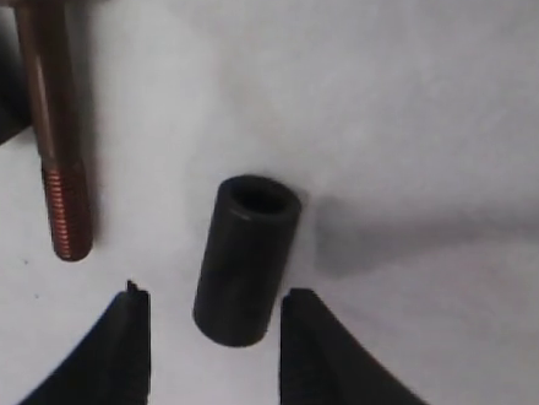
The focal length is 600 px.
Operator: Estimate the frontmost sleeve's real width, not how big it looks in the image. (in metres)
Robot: 0.018
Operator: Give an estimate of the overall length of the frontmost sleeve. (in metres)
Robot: 0.039
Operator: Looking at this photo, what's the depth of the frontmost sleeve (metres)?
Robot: 0.126
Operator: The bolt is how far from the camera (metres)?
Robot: 0.133
